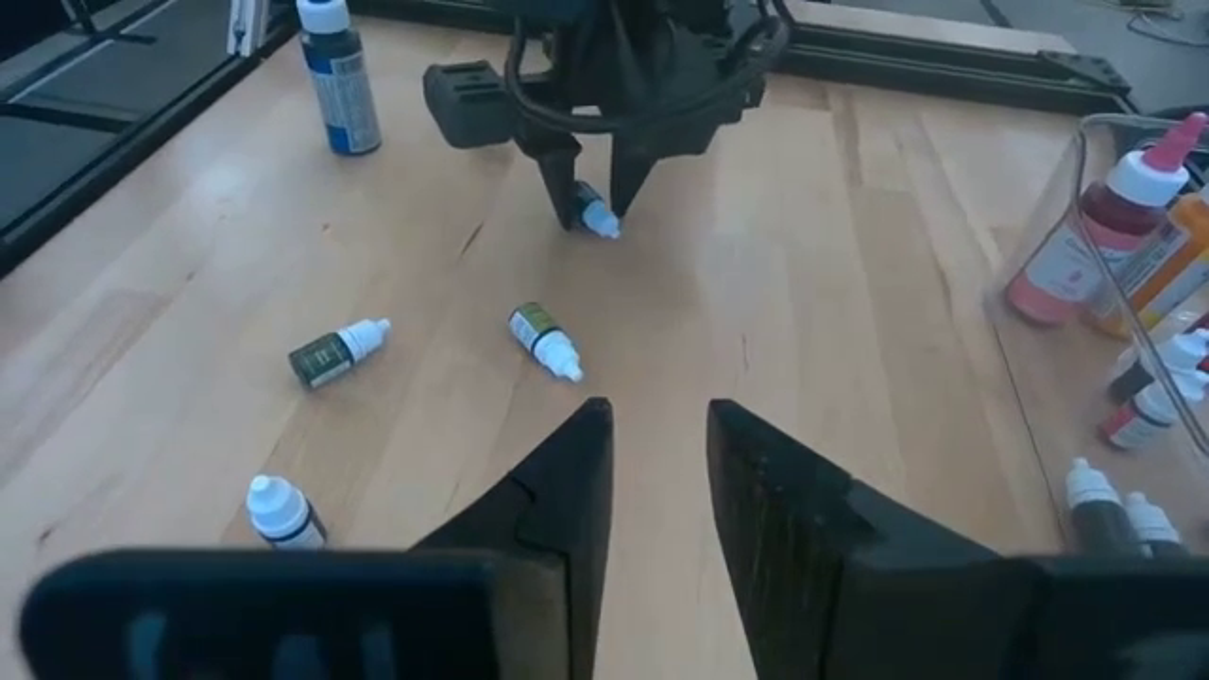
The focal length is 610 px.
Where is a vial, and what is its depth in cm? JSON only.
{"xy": [329, 356], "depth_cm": 28.1}
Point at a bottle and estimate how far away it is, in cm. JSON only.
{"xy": [333, 53], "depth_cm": 36.3}
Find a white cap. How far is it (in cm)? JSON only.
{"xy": [363, 337], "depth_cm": 29.1}
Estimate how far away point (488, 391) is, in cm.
29.1
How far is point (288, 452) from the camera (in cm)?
26.2
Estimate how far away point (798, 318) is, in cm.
33.7
